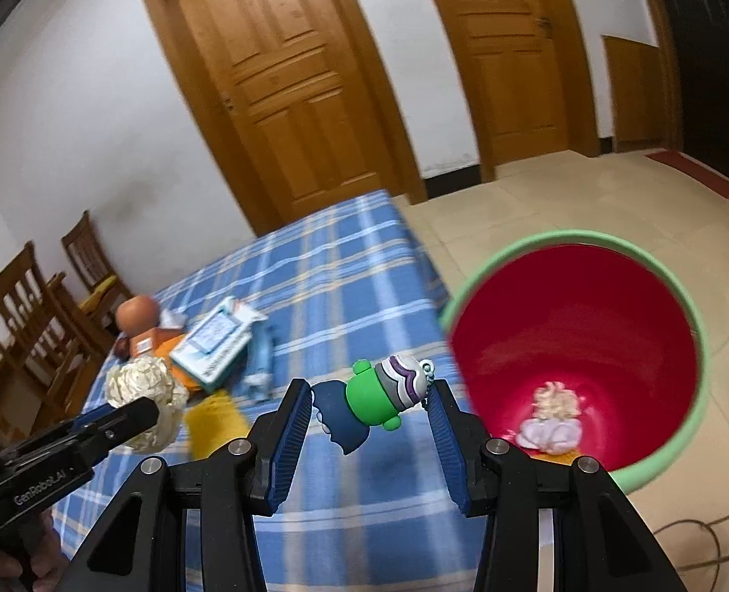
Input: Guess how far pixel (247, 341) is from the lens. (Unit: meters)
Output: 0.259
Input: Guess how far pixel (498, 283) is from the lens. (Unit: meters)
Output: 0.287
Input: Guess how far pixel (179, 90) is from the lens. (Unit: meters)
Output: 1.097
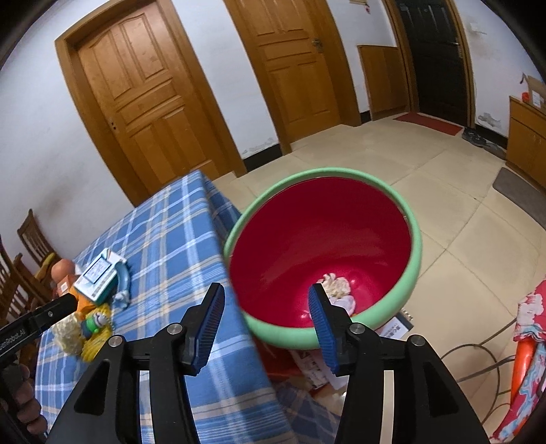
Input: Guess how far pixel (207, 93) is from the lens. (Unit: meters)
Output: 1.233
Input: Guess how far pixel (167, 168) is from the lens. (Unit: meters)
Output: 1.627
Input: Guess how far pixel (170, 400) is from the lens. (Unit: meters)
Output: 0.041
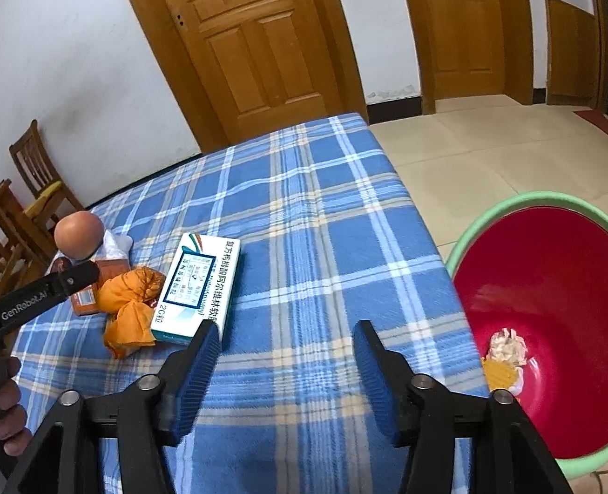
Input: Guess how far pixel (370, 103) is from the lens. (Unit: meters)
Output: 1.433
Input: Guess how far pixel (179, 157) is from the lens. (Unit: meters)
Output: 1.538
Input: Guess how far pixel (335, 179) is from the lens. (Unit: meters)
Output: 0.273
